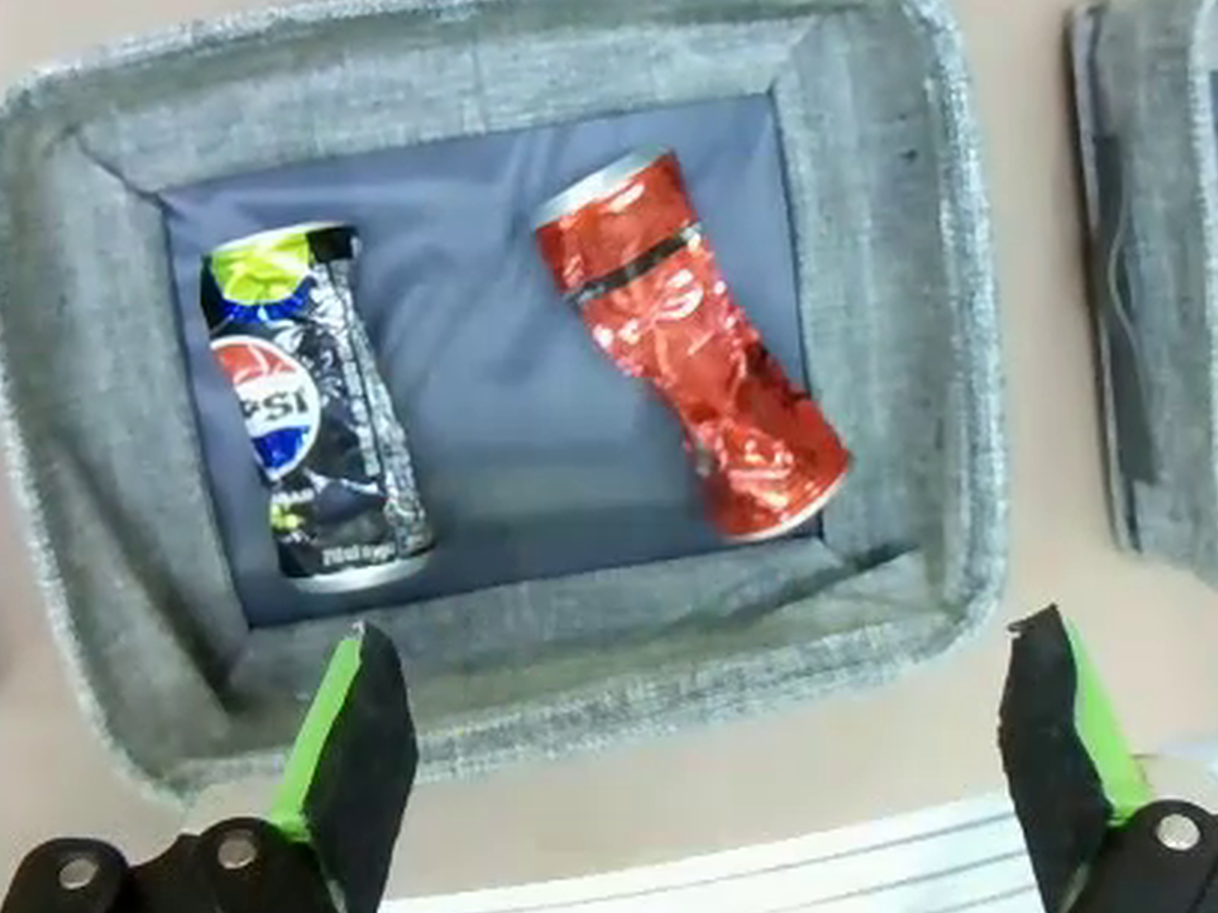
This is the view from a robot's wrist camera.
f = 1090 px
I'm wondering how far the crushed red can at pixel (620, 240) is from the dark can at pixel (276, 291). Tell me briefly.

Estimated: 10.3 cm.

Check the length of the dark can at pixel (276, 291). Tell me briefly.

Maybe 11.0 cm.

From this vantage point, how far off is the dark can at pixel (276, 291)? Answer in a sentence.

It's 30.4 cm away.

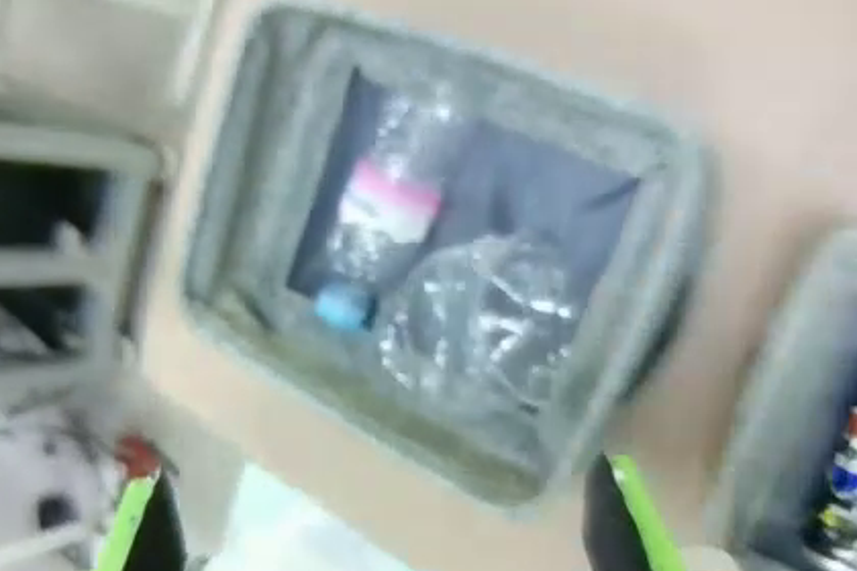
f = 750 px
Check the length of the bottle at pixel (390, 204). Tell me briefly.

Maybe 17.0 cm.

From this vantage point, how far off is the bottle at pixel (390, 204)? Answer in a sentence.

It's 44.5 cm away.

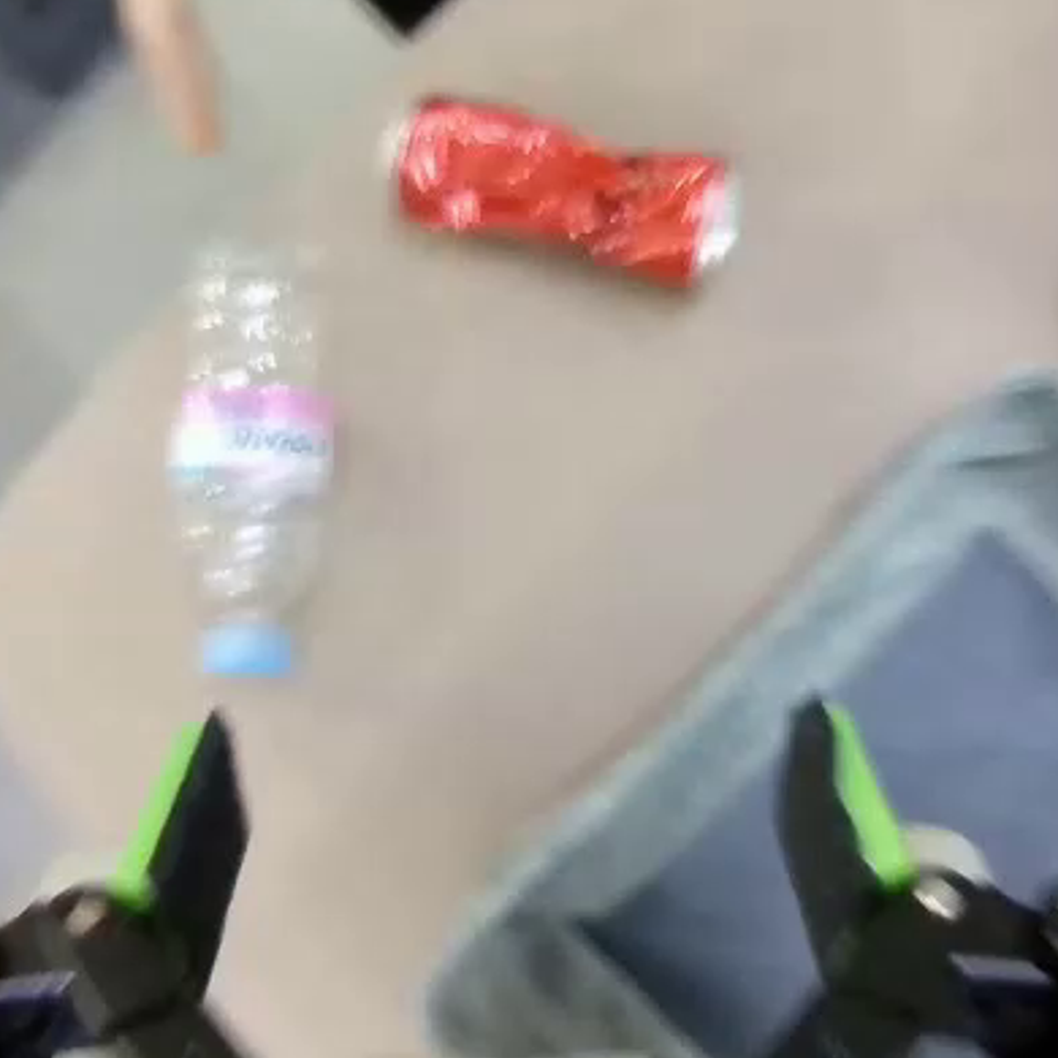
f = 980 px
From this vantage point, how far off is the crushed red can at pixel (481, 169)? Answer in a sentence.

It's 34.6 cm away.

